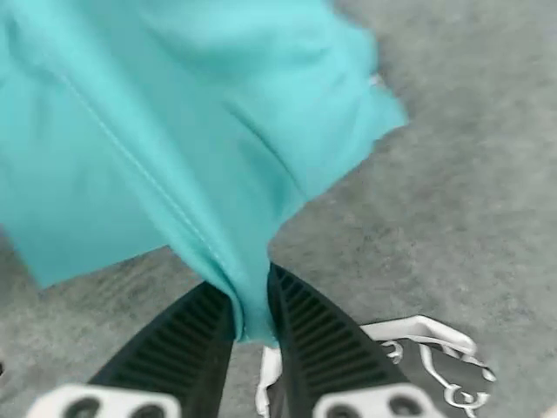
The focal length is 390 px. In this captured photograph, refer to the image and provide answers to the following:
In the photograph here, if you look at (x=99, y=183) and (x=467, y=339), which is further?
(x=467, y=339)

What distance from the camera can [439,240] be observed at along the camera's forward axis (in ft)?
1.009

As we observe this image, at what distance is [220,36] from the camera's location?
208 millimetres

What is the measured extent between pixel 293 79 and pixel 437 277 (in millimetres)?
198

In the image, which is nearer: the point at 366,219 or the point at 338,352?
the point at 338,352

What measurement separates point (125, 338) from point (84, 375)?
0.041 m

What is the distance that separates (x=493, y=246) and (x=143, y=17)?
0.299 metres

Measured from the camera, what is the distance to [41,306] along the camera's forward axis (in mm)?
250

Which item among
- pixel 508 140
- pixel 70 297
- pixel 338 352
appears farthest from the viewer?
pixel 508 140

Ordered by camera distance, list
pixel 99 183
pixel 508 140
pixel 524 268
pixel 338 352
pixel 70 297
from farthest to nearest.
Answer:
pixel 524 268, pixel 508 140, pixel 70 297, pixel 99 183, pixel 338 352

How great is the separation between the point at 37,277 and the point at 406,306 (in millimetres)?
266

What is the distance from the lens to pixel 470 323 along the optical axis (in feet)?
1.131

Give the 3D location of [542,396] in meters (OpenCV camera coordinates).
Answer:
(0.266, 0.194, 0.406)

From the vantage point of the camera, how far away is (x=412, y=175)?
28.2 centimetres

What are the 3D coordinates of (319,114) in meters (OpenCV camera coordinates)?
(0.020, -0.057, 0.233)

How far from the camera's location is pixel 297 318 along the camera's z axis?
4.20 inches

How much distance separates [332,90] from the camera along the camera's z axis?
0.762 ft

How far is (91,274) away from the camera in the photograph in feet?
0.826

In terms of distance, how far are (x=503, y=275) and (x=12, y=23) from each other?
378 millimetres

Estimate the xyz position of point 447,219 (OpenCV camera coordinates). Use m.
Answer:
(0.124, 0.008, 0.302)

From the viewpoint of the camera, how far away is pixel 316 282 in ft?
0.969

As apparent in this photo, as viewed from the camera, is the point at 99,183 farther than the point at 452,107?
No

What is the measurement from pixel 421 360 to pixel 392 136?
16.8 cm
